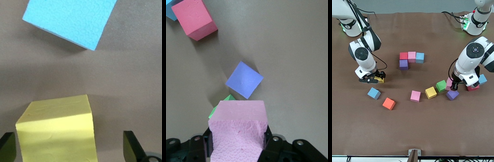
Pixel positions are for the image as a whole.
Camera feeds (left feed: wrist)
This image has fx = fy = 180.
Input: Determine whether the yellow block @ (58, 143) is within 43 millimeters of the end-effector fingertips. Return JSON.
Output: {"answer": true}
